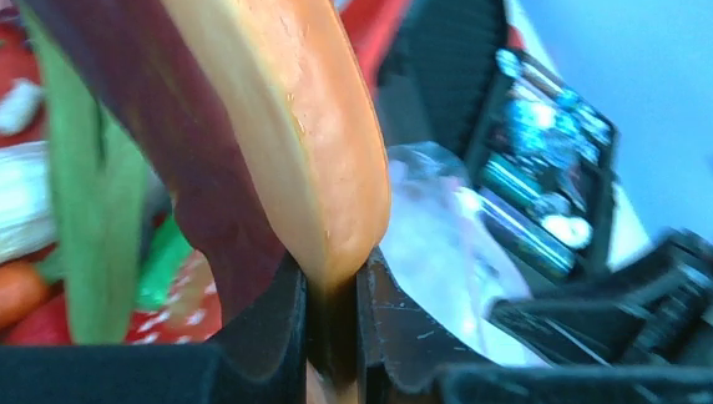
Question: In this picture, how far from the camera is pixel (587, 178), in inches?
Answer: It's roughly 29.1in from the lens.

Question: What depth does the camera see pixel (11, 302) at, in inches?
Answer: Looks like 14.0in.

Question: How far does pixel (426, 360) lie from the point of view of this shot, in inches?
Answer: Around 3.0in.

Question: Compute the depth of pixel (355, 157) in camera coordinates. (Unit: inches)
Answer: Estimated at 4.4in.

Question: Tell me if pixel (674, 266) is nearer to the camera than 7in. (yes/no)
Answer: no

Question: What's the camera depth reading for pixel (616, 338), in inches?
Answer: Roughly 12.6in.

